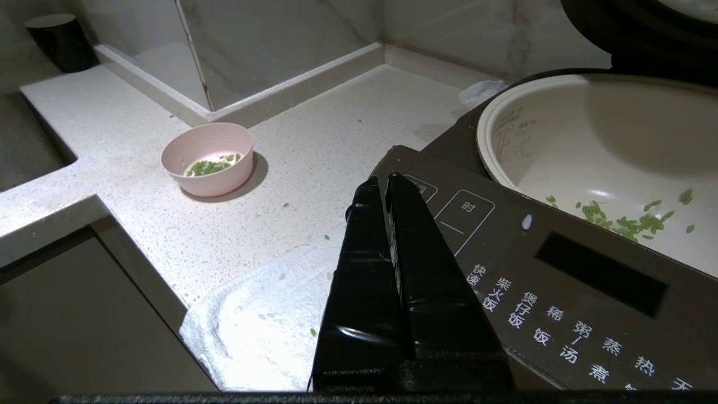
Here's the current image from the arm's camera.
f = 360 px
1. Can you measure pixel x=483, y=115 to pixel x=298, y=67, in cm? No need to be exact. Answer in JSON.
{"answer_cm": 44}
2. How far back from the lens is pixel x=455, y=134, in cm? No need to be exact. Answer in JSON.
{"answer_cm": 28}
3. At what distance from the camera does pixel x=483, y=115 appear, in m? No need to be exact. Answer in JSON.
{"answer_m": 0.28}
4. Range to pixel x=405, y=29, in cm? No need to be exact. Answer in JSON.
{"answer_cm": 71}
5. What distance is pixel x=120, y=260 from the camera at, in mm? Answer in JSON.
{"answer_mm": 573}
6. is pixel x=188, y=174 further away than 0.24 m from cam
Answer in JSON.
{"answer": true}
